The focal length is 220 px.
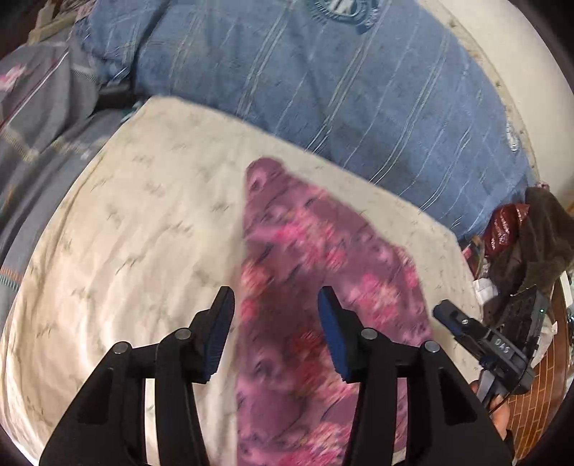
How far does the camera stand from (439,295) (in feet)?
1.110

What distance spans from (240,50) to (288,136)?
17.4 centimetres

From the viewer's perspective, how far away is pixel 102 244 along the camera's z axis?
0.144 meters

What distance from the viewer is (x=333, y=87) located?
0.941ft

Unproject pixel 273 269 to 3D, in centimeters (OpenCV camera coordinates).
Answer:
(-0.8, 2.3, 16.3)

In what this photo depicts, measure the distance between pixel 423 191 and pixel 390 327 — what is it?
0.364 meters

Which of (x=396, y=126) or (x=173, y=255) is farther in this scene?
(x=396, y=126)

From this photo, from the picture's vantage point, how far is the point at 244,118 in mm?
327

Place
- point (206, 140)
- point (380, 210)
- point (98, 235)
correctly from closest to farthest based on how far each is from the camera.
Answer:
point (98, 235), point (206, 140), point (380, 210)

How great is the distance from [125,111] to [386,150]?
47.3cm

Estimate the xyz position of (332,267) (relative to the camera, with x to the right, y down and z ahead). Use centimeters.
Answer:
(4.3, 2.6, 18.7)

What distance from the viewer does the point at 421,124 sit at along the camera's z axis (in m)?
0.319

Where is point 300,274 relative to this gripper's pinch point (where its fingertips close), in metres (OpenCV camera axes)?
(0.013, -0.007, 0.040)

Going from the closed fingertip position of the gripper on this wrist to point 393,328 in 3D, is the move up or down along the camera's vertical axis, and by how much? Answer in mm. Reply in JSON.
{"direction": "down", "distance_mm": 55}

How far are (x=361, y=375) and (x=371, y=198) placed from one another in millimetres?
361

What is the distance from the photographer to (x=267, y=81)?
0.281 m

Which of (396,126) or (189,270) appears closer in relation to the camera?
(189,270)

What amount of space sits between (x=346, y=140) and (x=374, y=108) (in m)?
0.080

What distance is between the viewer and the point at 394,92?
285 millimetres

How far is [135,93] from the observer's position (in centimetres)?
25.8

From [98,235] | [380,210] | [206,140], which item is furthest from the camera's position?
[380,210]

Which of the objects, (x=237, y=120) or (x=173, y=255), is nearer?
(x=173, y=255)

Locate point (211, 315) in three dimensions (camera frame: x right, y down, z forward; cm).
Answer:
(-3.1, 3.3, 8.7)

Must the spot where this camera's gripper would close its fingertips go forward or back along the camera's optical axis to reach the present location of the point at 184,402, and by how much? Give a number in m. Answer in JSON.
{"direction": "back", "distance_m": 0.087}

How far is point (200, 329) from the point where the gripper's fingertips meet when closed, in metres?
0.063

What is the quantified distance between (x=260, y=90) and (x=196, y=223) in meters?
0.245

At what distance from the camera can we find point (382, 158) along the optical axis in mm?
372
